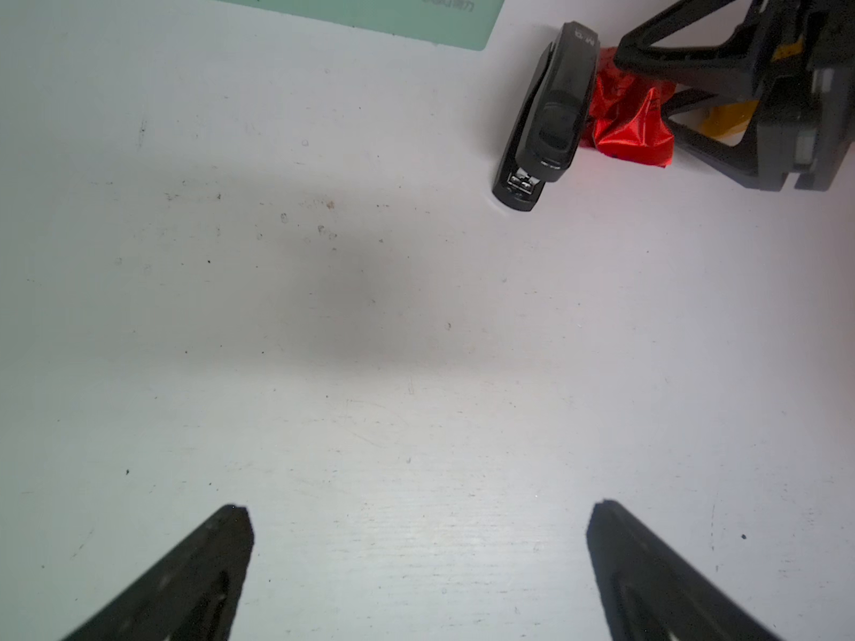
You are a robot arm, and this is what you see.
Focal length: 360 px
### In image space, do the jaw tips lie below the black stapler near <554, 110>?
yes

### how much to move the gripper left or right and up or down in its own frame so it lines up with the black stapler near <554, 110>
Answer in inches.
right 2.8 inches / up 3.7 inches

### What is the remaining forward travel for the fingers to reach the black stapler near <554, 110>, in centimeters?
16.2 centimeters

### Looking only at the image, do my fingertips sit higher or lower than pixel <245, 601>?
higher

